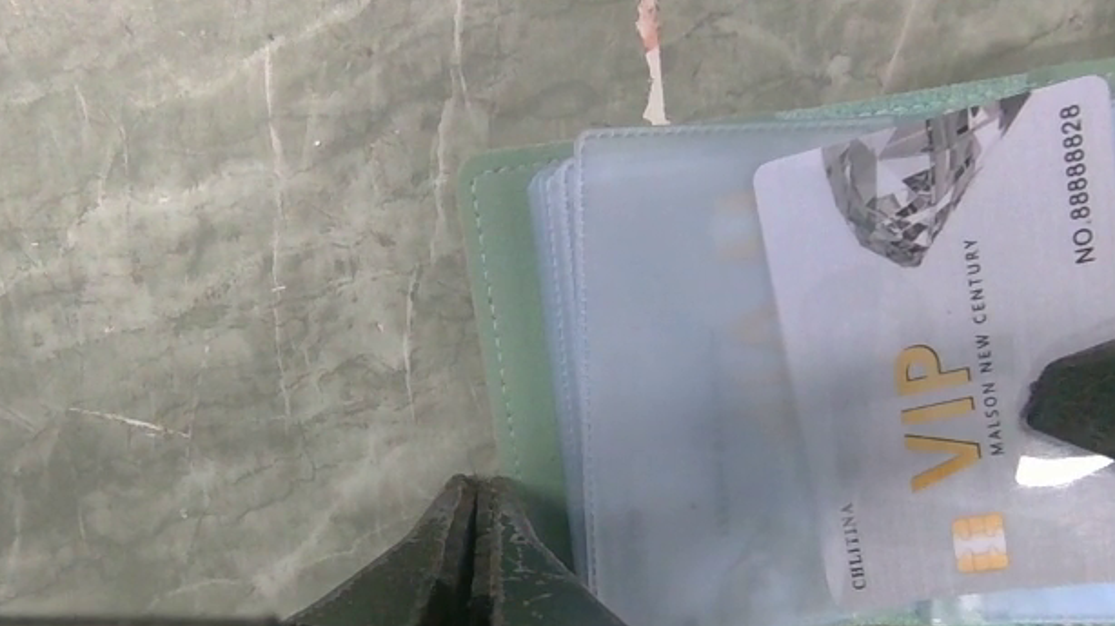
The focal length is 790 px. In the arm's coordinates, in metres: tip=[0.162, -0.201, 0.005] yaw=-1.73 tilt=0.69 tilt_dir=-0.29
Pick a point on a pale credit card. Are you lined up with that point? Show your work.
Pale credit card: at (941, 224)
Spot straight below the gripper: (480, 486)
Offset right in the image ≈ 0.072 m
Offset up in the image ≈ 0.050 m
Image right, in the arm's axes = (cos(yaw), sin(yaw)) = (cos(-1.73), sin(-1.73)) = (-0.159, -0.987)
Image up, in the arm's axes = (-sin(yaw), cos(yaw)) = (0.987, -0.159)
Move = offset right × image right + offset up × image up = 0.072 × (-0.159, -0.987) + 0.050 × (0.987, -0.159) = (0.038, -0.079) m
Goal = tip + move = (0.162, -0.201) + (0.038, -0.079) = (0.200, -0.280) m
Length of the move = √(0.038² + (-0.079)²) = 0.088 m
Lined up (within 0.02 m)? 0.088 ≥ 0.02, so no
